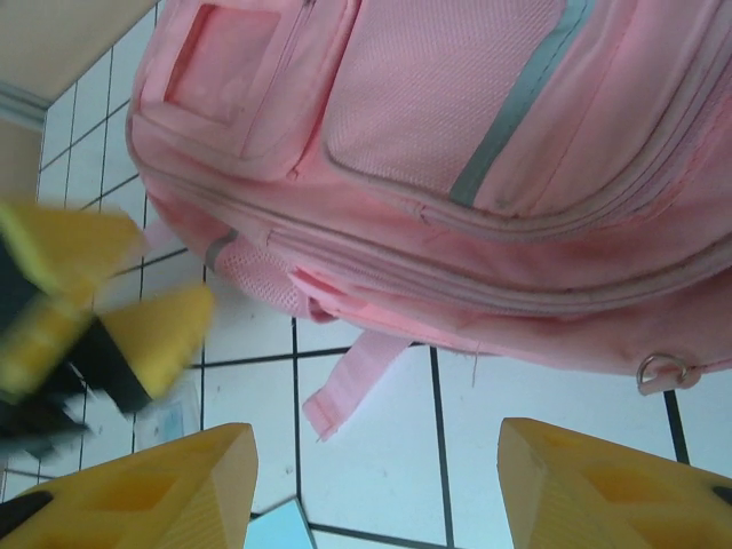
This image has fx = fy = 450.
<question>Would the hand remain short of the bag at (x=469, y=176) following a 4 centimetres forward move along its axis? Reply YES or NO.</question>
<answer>YES</answer>
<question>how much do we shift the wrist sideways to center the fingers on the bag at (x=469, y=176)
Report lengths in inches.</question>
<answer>1.3 inches right to line up with the bag at (x=469, y=176).</answer>
